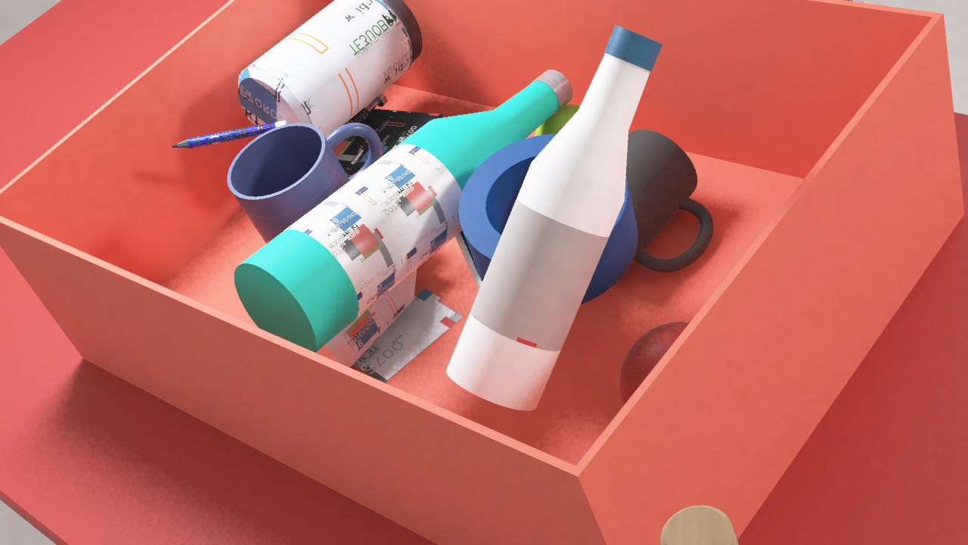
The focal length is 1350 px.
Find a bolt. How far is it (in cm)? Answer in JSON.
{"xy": [368, 110], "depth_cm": 120.0}
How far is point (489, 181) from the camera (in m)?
0.90
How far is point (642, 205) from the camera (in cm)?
98.5
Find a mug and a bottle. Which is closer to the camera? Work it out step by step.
Mug: pixel (286, 166), depth ≈ 106.0 cm
Bottle: pixel (554, 238), depth ≈ 78.2 cm
Compare the depths: 78.2 < 106.0
Closer to the camera: bottle
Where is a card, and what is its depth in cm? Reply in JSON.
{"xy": [408, 335], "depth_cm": 103.8}
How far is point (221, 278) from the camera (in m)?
1.17
